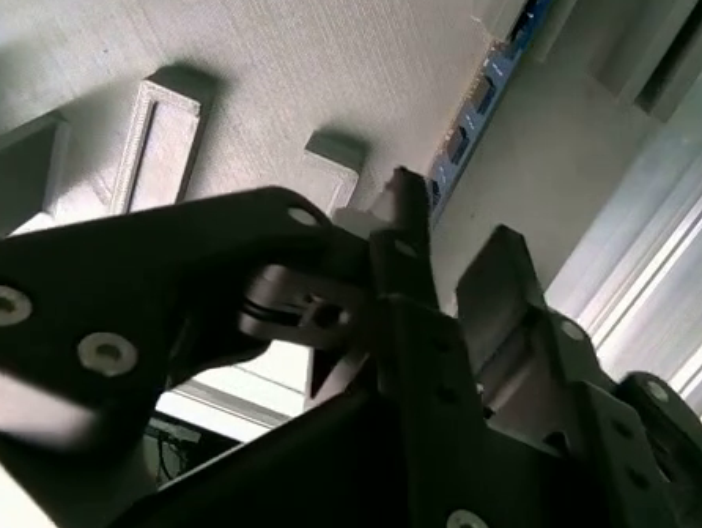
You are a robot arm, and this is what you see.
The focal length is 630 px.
please estimate depth for pixel <282, 3>
Tell me briefly.
That's 6.7 inches.

what is distance of pixel <217, 519> to the camera
Tell me briefly.
Roughly 2.5 inches.

Distance of pixel <32, 27> from the lens? Tell me briefly.
7.2 inches from the camera.

